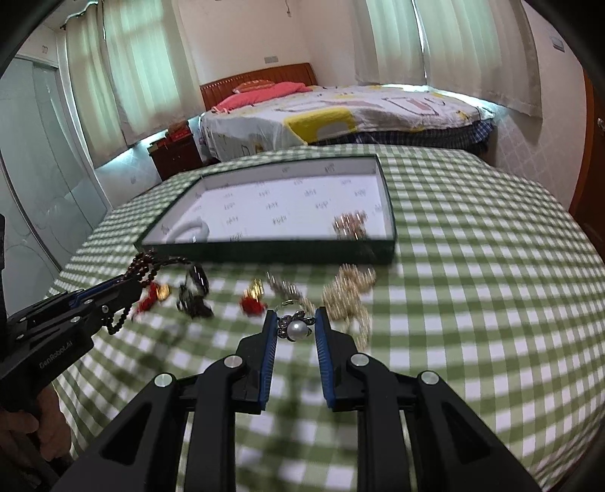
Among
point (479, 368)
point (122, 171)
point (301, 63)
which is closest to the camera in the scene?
point (479, 368)

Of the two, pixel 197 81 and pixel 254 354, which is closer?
pixel 254 354

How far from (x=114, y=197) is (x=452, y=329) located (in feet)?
9.679

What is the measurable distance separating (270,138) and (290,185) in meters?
0.371

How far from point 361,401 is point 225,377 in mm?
44

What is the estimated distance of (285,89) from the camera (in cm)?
178.8

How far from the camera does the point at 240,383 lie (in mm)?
68

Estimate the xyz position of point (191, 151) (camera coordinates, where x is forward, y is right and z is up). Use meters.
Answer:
(1.893, -0.996, 1.039)

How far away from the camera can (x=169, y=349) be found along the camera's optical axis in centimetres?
18.0

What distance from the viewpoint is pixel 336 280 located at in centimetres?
19.2

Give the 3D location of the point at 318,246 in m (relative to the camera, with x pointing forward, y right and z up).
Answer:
(0.203, 0.021, 0.012)

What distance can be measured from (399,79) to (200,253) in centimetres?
196.9

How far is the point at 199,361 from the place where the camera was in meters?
0.168

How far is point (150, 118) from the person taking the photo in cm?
168.8

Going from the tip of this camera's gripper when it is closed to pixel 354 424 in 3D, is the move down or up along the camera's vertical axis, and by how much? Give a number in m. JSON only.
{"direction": "down", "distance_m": 0.066}

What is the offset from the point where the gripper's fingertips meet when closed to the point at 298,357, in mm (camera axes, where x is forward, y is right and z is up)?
(30, 1, -35)

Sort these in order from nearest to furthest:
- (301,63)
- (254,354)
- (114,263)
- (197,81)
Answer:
(254,354) < (114,263) < (197,81) < (301,63)

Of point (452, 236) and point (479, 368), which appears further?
point (452, 236)

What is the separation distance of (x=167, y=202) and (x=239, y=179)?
0.616ft

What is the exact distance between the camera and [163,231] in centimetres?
32.7

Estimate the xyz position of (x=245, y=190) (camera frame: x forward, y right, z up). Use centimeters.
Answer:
(38.5, -8.5, 12.2)

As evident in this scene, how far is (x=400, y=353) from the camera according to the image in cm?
14.4

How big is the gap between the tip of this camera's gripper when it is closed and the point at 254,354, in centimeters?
5.0

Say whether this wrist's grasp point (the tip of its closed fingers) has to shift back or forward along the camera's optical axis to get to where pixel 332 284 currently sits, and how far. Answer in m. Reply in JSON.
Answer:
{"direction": "forward", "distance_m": 0.063}

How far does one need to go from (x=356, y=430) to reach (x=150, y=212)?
53.4 centimetres

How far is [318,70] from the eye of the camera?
6.859 feet

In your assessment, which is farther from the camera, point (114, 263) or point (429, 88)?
point (429, 88)
